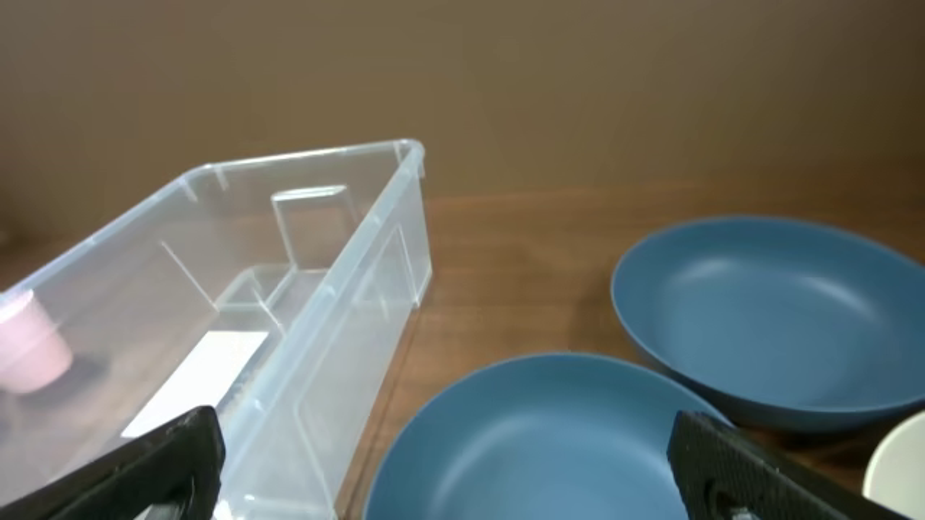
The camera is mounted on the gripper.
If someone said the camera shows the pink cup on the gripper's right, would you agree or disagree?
disagree
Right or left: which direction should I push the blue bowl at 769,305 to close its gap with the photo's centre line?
left
